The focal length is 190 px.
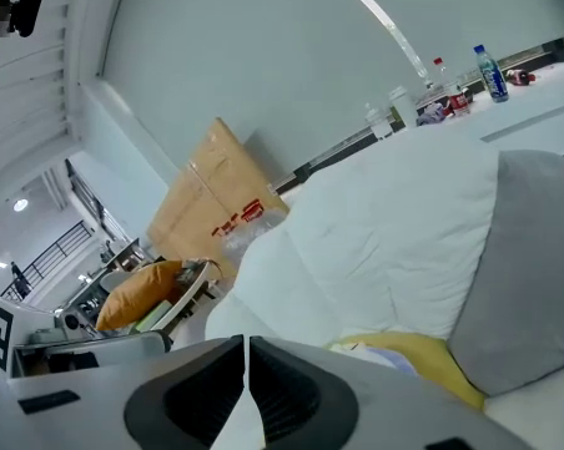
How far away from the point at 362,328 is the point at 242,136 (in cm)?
124.8

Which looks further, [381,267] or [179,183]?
[179,183]

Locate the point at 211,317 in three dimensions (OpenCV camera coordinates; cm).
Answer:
(-21.6, 29.3, 51.8)

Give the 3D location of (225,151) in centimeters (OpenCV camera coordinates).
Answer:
(-32.4, -44.6, 105.3)

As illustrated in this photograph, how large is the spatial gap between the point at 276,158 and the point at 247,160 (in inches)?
9.94

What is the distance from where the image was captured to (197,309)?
757 millimetres

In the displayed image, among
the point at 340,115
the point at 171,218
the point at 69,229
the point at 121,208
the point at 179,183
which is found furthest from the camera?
the point at 69,229

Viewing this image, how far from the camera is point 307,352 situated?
82 millimetres

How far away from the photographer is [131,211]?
2.18 metres

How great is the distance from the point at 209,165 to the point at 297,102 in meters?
0.66

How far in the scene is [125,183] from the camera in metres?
1.81

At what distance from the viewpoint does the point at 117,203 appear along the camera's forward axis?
2.28 metres

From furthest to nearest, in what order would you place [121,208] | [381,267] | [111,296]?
[121,208] > [111,296] > [381,267]

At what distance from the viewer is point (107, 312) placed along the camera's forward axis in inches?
20.22

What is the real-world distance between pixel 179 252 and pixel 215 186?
4.397 ft

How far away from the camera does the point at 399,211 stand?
330 mm

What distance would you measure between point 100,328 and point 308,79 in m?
1.53

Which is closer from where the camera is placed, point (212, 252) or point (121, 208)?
point (212, 252)

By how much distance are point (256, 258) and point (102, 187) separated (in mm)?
3332

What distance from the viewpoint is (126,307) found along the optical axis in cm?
55.4

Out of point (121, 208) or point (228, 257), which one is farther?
point (121, 208)

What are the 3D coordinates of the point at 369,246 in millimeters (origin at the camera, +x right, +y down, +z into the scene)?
(182, 41, 380)

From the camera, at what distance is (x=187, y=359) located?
0.211 feet
